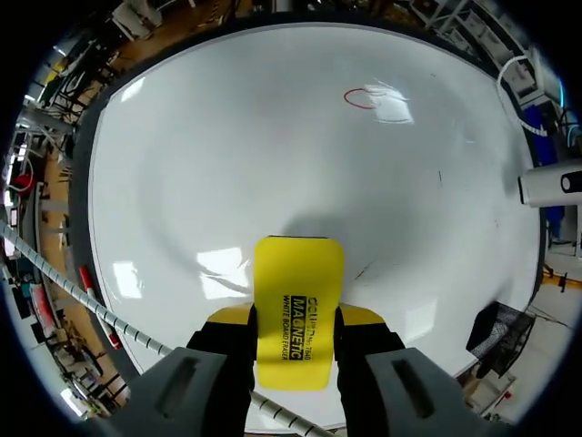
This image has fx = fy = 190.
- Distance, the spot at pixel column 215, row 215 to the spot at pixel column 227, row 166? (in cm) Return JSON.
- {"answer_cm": 4.4}
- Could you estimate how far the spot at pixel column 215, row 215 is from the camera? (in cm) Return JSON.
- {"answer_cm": 15.4}
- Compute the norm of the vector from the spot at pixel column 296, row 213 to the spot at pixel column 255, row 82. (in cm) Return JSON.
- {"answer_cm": 14.0}
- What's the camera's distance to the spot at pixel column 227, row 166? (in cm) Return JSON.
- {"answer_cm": 15.4}
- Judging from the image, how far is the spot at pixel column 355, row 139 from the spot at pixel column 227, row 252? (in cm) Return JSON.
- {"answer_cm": 14.8}
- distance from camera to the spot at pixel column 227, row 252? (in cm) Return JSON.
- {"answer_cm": 15.5}
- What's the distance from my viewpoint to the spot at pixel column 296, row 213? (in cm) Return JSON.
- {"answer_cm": 15.5}
